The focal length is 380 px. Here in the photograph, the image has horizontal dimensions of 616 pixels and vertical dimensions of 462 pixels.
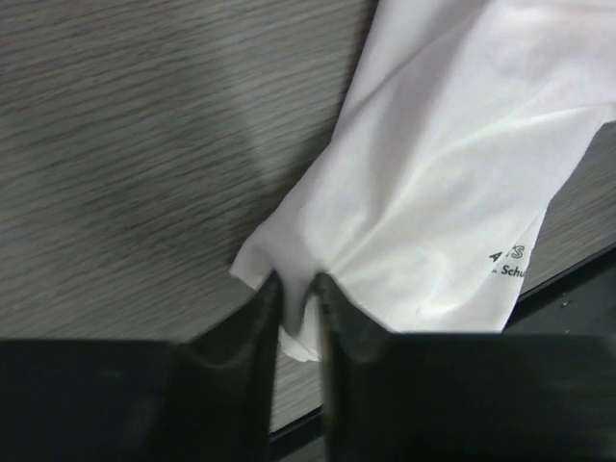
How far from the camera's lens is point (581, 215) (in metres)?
0.23

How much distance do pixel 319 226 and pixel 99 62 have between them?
0.09m

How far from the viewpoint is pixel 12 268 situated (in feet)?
0.41

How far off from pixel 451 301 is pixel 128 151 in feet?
0.51

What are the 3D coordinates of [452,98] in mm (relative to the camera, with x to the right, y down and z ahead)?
(55, -51, 144)

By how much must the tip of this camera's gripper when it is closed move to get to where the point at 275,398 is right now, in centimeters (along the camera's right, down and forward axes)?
(-1.3, 6.4, 3.7)

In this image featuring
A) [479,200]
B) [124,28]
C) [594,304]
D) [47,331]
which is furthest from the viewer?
[594,304]

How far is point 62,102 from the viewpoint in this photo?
114 mm

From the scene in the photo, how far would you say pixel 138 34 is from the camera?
11.5 centimetres

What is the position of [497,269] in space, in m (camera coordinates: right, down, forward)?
(0.096, 0.019, 0.192)

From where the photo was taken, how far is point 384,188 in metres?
0.15

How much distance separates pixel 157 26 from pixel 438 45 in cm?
10.0

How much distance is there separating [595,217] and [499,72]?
144 millimetres

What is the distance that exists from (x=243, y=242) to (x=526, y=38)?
0.460 ft

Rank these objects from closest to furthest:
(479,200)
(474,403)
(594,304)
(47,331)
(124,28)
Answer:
(474,403)
(124,28)
(47,331)
(479,200)
(594,304)

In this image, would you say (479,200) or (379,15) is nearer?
(379,15)

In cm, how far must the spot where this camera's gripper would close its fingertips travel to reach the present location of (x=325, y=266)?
1.1

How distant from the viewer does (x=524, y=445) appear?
0.095 ft

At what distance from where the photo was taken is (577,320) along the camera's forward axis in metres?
0.26

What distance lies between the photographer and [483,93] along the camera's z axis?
0.15 metres

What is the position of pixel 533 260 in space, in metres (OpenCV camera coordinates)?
(0.135, 0.016, 0.224)

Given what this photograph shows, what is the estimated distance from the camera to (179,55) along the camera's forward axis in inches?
4.77

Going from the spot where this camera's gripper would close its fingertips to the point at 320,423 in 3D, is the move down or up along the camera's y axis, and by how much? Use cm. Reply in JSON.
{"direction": "down", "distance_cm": 8.5}

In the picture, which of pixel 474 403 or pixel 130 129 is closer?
pixel 474 403

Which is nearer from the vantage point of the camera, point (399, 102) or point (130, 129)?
point (130, 129)

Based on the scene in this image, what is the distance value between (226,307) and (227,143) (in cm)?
6.8

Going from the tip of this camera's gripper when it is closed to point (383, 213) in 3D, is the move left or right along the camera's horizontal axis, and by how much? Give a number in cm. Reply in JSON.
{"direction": "right", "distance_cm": 3.3}
